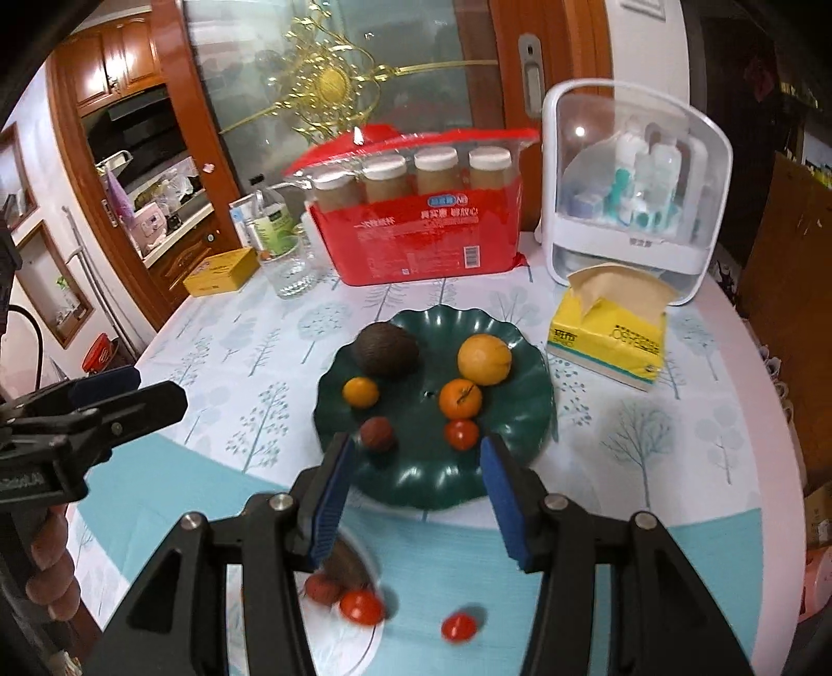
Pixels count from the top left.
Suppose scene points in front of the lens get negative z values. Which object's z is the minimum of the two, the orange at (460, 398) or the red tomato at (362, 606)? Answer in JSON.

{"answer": "the orange"}

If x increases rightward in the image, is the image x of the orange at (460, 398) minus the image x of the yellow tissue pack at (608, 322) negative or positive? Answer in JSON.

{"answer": "negative"}

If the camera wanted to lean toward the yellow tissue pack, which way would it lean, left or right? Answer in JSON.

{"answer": "right"}

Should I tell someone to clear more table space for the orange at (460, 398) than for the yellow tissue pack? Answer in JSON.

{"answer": "no"}

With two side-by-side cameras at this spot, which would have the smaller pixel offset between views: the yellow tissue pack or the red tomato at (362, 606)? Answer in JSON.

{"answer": "the yellow tissue pack"}

